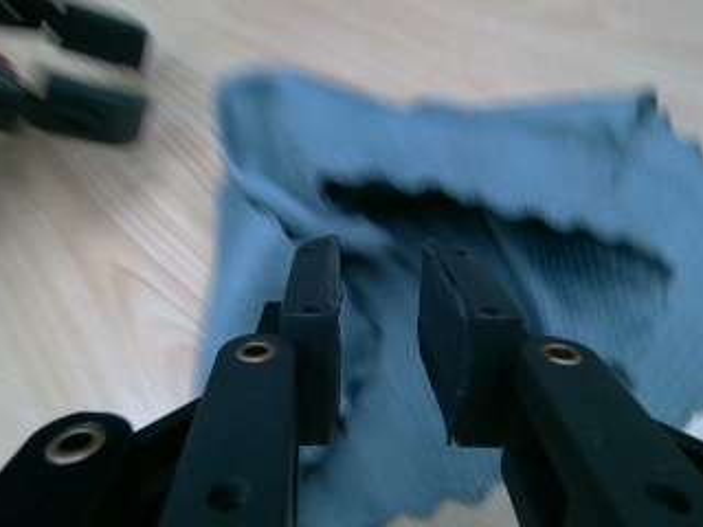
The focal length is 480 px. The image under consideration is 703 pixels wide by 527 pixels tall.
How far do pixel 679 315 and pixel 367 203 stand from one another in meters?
0.100

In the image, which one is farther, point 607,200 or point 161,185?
point 161,185

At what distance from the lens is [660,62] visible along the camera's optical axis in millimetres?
191

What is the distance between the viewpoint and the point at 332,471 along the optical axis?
12.9 cm

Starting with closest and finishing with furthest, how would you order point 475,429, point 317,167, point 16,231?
point 475,429 → point 317,167 → point 16,231

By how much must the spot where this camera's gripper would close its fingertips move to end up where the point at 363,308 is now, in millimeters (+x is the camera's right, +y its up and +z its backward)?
(-3, -7, -34)

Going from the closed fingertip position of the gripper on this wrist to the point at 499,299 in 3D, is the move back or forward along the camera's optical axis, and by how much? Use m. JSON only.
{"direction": "back", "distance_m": 0.036}

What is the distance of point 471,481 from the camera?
0.121 metres

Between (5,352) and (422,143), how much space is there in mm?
169

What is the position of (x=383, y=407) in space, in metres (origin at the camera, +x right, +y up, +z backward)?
(0.009, -0.041, -0.135)

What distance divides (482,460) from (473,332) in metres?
0.067

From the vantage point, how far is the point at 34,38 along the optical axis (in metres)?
0.298

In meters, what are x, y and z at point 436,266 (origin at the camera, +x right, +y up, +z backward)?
(0.016, -0.001, -0.091)

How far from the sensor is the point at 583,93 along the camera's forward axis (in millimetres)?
189

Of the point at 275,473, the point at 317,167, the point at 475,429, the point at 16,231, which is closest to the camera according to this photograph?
the point at 275,473

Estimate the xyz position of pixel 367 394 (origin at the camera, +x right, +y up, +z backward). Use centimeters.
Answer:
(0.5, -3.7, -13.6)

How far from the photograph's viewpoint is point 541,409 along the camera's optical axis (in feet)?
0.205

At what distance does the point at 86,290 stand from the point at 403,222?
12.3cm

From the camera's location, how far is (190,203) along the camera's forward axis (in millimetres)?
195

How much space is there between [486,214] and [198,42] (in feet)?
0.645

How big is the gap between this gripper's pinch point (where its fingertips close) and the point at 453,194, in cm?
5.3

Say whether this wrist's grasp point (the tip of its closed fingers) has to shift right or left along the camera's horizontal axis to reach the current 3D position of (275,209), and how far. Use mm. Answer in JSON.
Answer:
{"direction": "left", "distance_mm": 29}

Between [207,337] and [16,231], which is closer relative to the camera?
[207,337]

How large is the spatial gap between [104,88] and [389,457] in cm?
18.5

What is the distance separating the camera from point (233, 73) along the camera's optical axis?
0.239 metres

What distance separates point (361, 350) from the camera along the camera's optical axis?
0.449 feet

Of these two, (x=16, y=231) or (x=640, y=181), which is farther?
(x=16, y=231)
